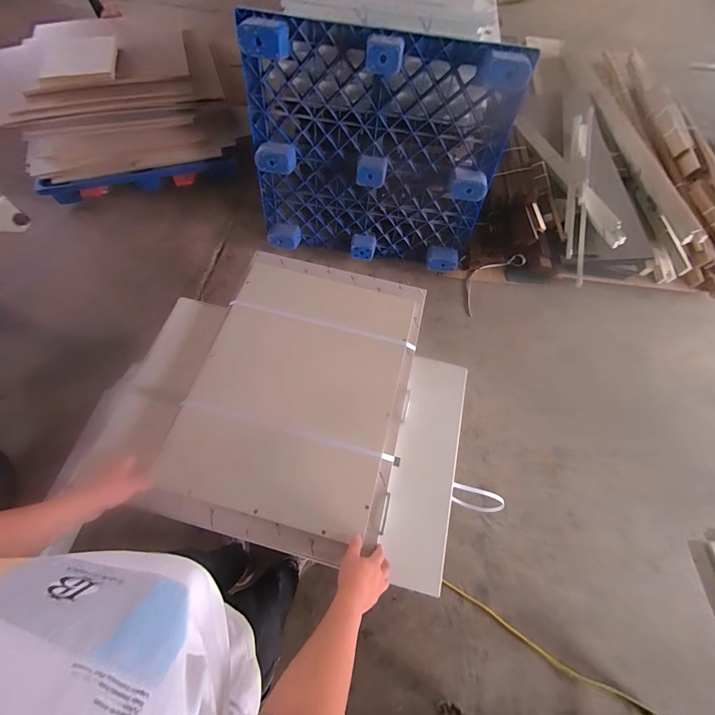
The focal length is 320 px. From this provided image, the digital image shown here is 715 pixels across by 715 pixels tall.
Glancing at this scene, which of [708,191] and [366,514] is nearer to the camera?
[366,514]

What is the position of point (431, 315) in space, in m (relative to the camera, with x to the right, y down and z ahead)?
(0.397, -0.225, 1.713)

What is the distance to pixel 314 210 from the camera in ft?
5.840

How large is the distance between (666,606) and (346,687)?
1495 millimetres

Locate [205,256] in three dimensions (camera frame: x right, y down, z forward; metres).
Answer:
(-0.897, -0.594, 1.880)

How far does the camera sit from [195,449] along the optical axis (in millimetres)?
771

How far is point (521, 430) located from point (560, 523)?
15.88 inches

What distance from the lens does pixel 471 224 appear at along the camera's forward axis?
1.679 meters

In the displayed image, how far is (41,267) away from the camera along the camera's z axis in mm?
1786

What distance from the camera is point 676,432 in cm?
153.7

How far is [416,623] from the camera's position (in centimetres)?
122.8

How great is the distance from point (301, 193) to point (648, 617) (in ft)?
7.867

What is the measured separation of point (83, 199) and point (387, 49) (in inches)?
75.33

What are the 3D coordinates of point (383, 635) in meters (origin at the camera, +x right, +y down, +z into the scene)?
(0.101, 1.075, 1.231)

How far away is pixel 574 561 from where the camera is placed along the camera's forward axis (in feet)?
4.293

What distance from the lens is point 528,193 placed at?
5.697ft

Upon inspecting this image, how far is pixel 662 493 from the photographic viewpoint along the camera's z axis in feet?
4.389

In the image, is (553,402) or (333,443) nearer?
(333,443)

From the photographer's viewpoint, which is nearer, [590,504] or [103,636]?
[103,636]

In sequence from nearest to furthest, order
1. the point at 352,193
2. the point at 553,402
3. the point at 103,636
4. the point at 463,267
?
the point at 103,636, the point at 553,402, the point at 352,193, the point at 463,267

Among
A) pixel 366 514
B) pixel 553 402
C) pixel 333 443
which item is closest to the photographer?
pixel 366 514

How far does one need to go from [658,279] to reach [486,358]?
1.052 m

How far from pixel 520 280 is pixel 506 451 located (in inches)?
38.15
